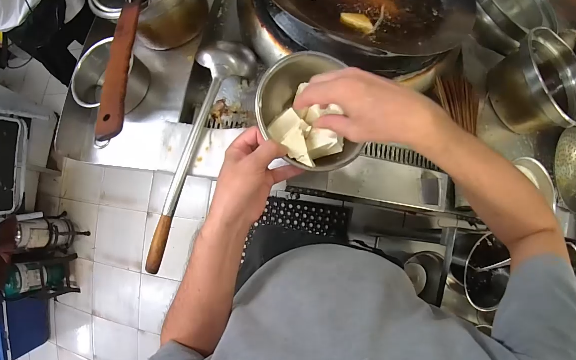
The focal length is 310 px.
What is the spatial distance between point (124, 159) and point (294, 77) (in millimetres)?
396

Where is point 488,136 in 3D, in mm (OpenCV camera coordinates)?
(484, -118, 619)

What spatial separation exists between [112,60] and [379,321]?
436 mm

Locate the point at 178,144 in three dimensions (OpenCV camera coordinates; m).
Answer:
(-0.209, -0.070, 0.559)

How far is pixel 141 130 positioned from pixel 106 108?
0.282 metres

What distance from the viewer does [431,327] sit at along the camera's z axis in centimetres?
23.8

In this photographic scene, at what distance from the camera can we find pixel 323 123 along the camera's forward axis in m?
0.339

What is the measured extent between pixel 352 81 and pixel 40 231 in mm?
1351

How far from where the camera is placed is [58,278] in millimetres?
1106

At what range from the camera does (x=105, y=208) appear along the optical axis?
1276 mm

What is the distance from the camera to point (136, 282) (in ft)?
4.138

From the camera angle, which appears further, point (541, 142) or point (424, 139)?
point (541, 142)

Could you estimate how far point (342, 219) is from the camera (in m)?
1.321

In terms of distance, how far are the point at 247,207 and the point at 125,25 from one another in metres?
0.323

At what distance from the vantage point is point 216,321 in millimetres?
348

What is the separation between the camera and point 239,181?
0.330 m

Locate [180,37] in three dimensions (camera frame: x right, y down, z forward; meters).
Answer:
(-0.222, -0.308, 0.570)

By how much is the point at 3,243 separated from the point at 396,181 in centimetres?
128.9

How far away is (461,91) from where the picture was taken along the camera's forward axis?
1.884 ft
